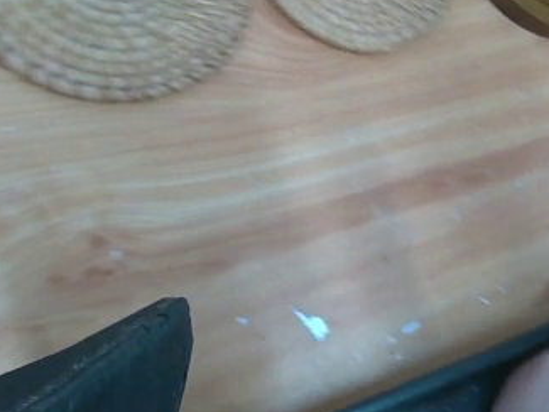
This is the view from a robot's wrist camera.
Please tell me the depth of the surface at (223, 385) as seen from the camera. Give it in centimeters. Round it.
approx. 24 cm
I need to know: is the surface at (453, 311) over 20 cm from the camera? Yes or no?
yes
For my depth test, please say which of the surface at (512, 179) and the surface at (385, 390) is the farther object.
the surface at (512, 179)
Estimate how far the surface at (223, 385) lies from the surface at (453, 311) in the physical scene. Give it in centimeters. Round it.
approx. 10 cm
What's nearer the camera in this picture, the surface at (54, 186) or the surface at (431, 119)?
the surface at (54, 186)
